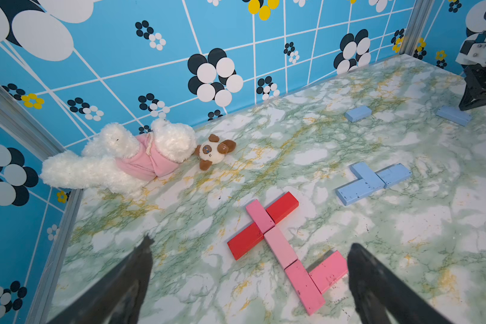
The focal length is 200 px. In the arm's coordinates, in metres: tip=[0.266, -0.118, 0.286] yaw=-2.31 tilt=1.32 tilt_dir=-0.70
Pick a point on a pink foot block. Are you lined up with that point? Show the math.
Pink foot block: pixel (331, 269)
Where the gripper would land if it went straight down: below the image
Gap right in the image ≈ 0.097 m
Gap up in the image ≈ 0.071 m
Image right, in the arm's axes = (cos(yaw), sin(yaw)) = (cos(-2.31), sin(-2.31)) = (-0.674, -0.739)
Image up, in the arm's axes = (-sin(yaw), cos(yaw)) = (0.739, -0.674)
Move = gap right × image right + gap up × image up = 0.097 × (-0.674, -0.739) + 0.071 × (0.739, -0.674) = (-0.013, -0.120) m
Target = tip + move = (0.266, -0.118) + (-0.013, -0.120) = (0.253, -0.238) m
Length of the move = √((-0.013)² + (-0.120)²) = 0.121 m
Lined up (within 0.02 m)? 0.121 ≥ 0.02, so no
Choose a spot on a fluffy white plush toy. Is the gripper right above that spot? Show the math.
Fluffy white plush toy: pixel (121, 161)
Where the gripper would land if it went straight down: below the image
Gap right in the image ≈ -0.272 m
Gap up in the image ≈ 0.233 m
Image right, in the arm's axes = (cos(yaw), sin(yaw)) = (cos(-2.31), sin(-2.31)) = (-0.674, -0.739)
Image up, in the arm's axes = (-sin(yaw), cos(yaw)) = (0.739, -0.674)
Move = gap right × image right + gap up × image up = -0.272 × (-0.674, -0.739) + 0.233 × (0.739, -0.674) = (0.356, 0.044) m
Target = tip + move = (0.266, -0.118) + (0.356, 0.044) = (0.622, -0.074) m
Length of the move = √(0.356² + 0.044²) = 0.359 m
Lined up (within 0.02 m)? 0.359 ≥ 0.02, so no
